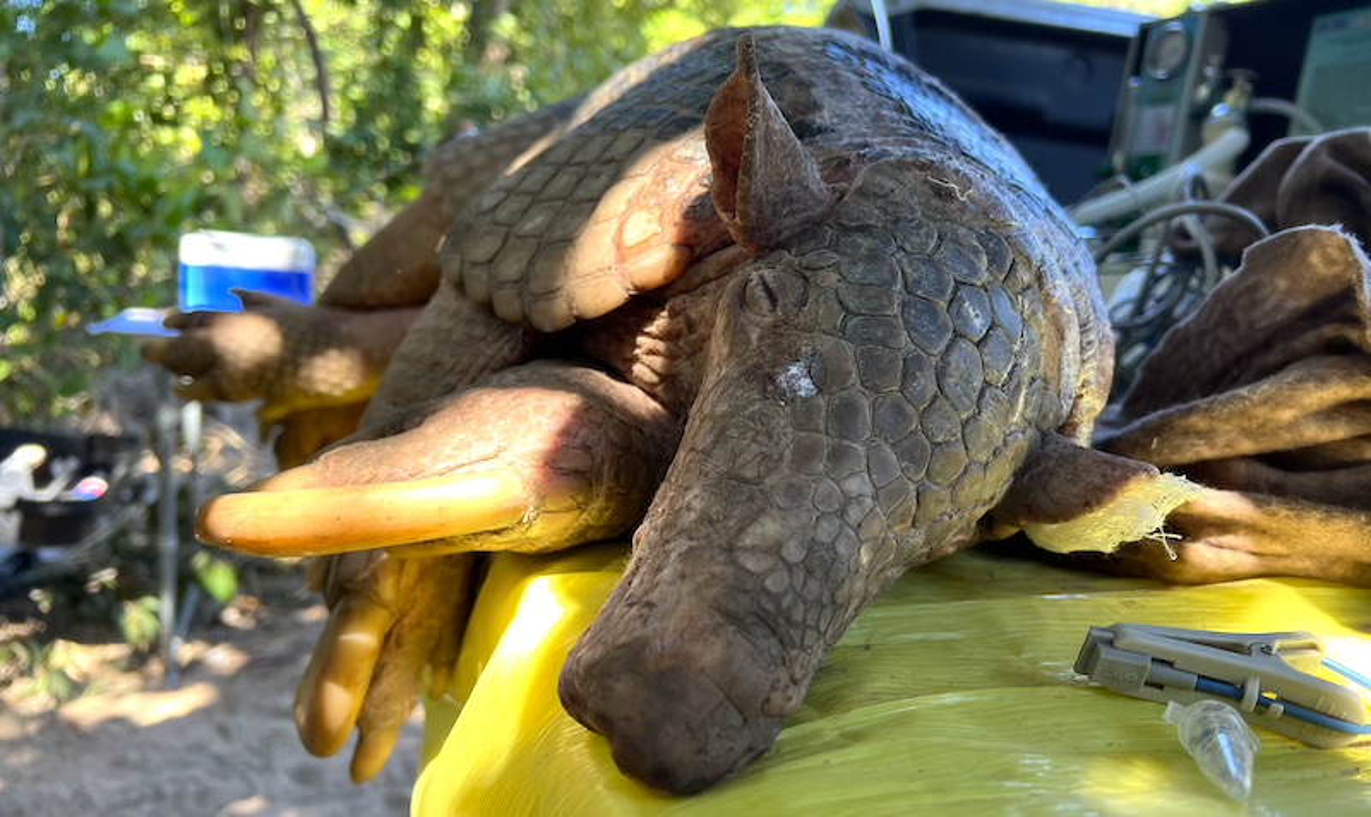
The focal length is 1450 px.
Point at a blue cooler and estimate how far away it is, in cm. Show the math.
Pixel: (242, 269)
Edges: (179, 273), (312, 266)
Apparent size = √((312 - 179)² + (273 - 266)²) = 133 px
Physical size ≈ 24.0 cm
Depth = focal length · physical size / apparent size = 1450 · 24.0 / 133 = 261.7 cm
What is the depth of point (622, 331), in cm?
136.8
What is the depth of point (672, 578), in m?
0.986
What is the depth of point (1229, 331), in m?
1.460
